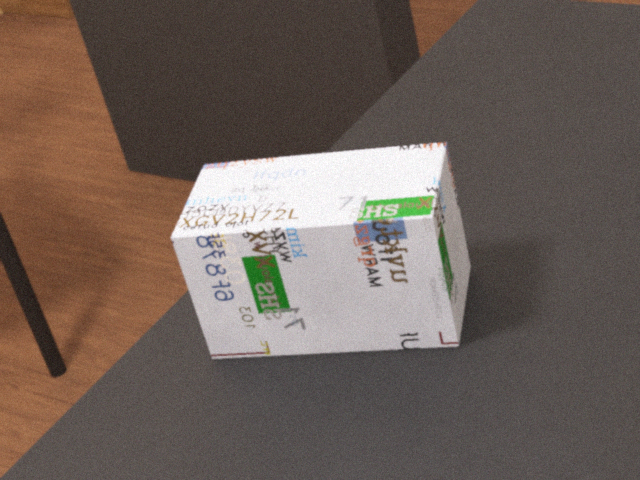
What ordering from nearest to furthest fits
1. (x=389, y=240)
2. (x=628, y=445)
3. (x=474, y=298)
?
1. (x=628, y=445)
2. (x=389, y=240)
3. (x=474, y=298)

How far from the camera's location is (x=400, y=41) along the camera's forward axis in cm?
212.3

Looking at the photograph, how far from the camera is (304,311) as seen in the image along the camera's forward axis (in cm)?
62.8

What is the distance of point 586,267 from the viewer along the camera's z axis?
0.65m

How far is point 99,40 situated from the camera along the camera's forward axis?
245.3 cm

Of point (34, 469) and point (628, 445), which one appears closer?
point (628, 445)

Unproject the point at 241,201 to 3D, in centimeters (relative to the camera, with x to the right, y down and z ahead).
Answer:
(-3.7, -1.8, 62.7)

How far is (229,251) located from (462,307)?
0.12 meters

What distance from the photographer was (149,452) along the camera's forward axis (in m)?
0.61

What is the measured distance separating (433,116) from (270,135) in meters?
1.55

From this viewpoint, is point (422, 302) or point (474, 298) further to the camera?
point (474, 298)

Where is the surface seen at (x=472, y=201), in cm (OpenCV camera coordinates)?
(8.3, -2.1, 72.2)

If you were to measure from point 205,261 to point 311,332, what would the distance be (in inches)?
2.43

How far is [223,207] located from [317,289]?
0.06 m

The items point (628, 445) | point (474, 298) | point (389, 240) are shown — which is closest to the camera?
point (628, 445)

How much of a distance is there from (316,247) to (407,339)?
0.07 meters

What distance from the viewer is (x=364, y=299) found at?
61.7cm

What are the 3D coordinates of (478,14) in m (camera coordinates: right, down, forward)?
(0.108, -0.154, 0.908)

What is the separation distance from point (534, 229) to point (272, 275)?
5.98 inches

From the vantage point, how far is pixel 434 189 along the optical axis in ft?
1.97

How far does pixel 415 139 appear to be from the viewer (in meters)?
0.79

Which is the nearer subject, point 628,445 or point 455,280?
point 628,445

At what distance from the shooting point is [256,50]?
7.363 ft
